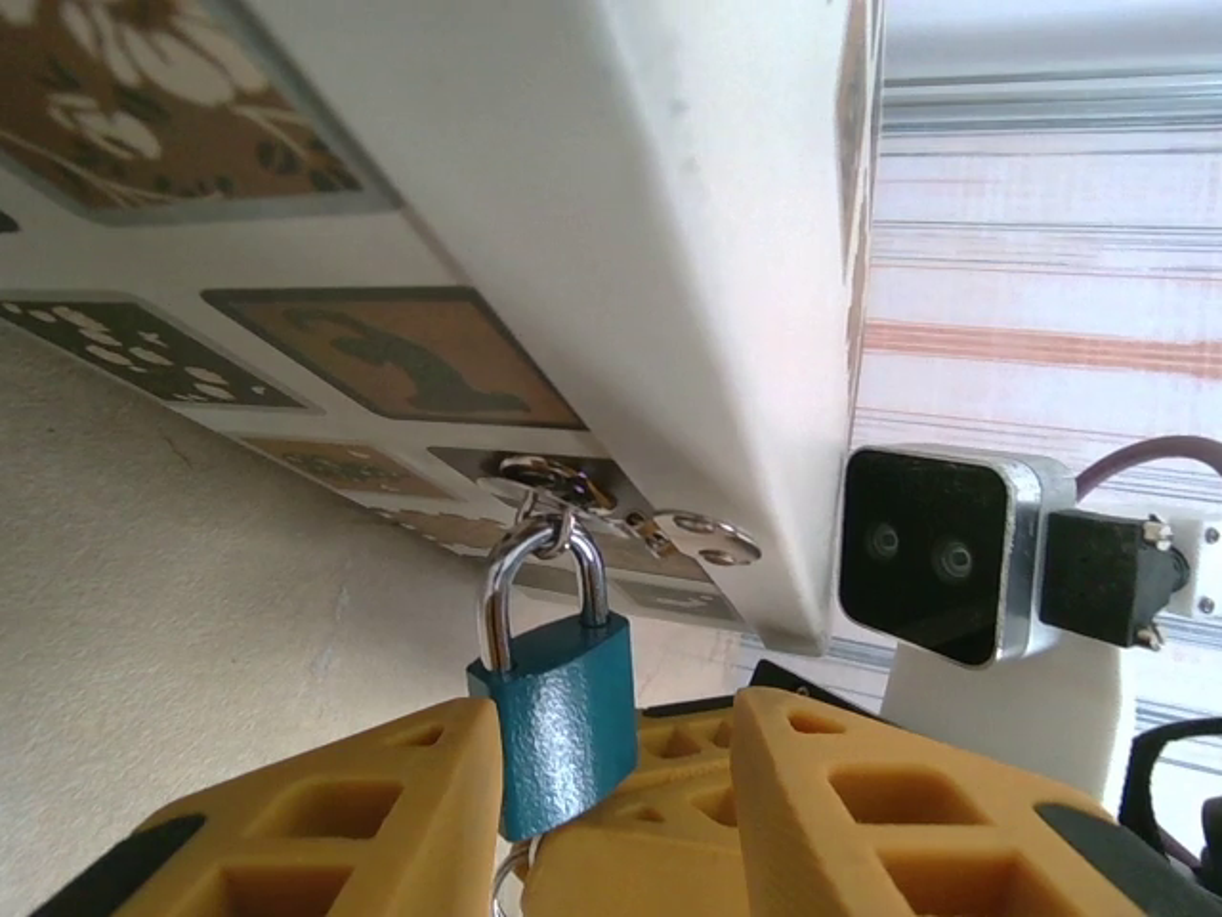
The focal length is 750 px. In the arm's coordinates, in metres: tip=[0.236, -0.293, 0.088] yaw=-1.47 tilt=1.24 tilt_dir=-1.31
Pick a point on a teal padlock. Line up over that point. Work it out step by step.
Teal padlock: at (554, 698)
Going straight down, the gripper lands at: (530, 706)
Gap right in the picture ≈ 0.003 m
Gap up in the picture ≈ 0.000 m
Picture right, in the arm's axes = (cos(yaw), sin(yaw)) = (cos(-1.47), sin(-1.47)) = (0.101, -0.995)
Picture up, in the arm's axes = (-sin(yaw), cos(yaw)) = (0.995, 0.101)
Move = gap right * picture right + gap up * picture up = 0.003 * (0.101, -0.995) + 0.000 * (0.995, 0.101) = (0.000, -0.003) m
New position = tip + move = (0.236, -0.293) + (0.000, -0.003) = (0.236, -0.296) m
Length of the move = sqrt(0.000^2 + (-0.003)^2) = 0.003 m
Lined up already (within 0.02 m)? 0.003 < 0.02, so yes
